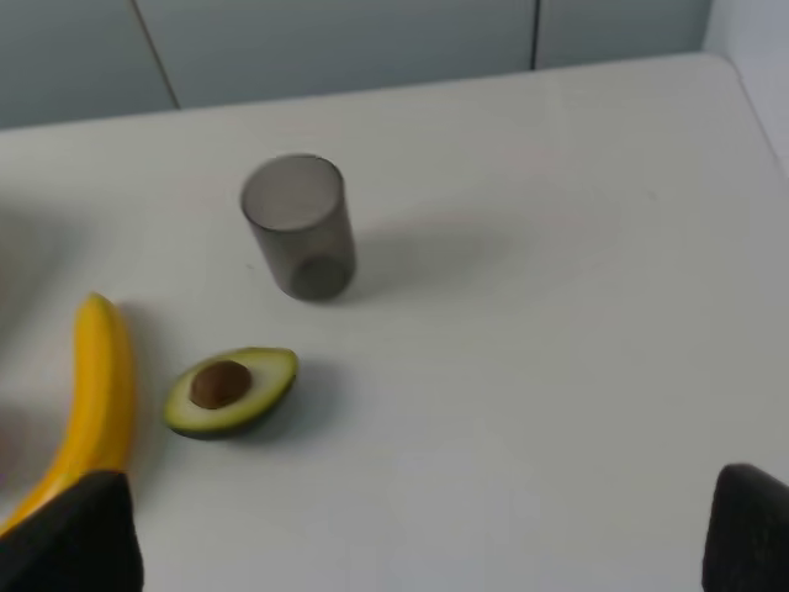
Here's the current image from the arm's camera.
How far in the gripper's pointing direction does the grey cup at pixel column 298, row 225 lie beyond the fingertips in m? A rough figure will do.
That'd be 0.38 m.
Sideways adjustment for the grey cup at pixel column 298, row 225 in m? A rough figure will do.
Just about 0.07 m to the left.
